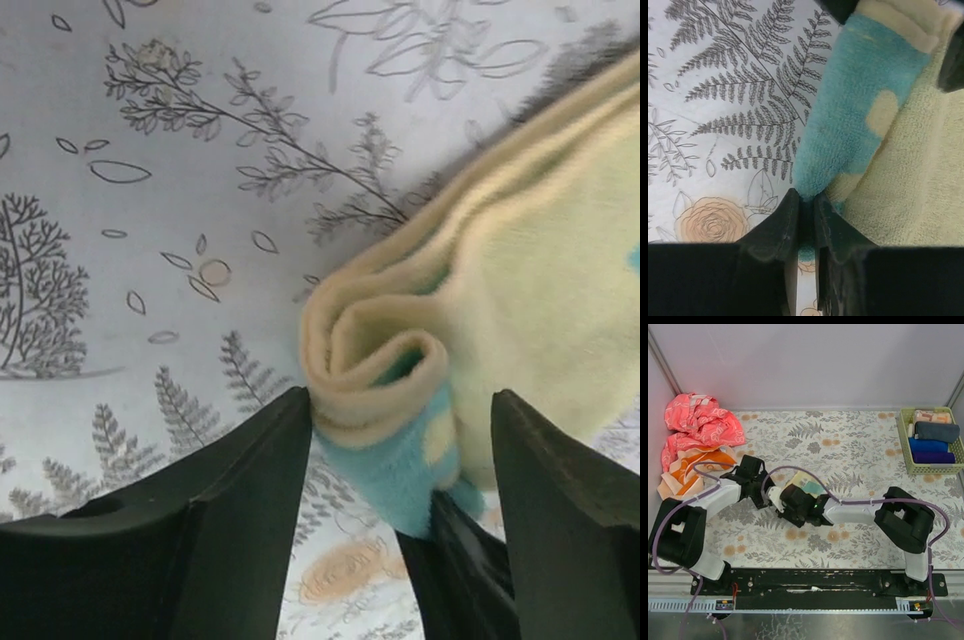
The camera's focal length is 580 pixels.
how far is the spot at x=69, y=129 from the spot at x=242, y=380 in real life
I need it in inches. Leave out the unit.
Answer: 3.1
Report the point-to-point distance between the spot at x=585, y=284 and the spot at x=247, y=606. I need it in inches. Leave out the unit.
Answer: 5.4
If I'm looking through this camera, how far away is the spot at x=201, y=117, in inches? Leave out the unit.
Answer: 4.9
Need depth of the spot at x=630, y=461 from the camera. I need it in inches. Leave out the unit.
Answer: 11.8
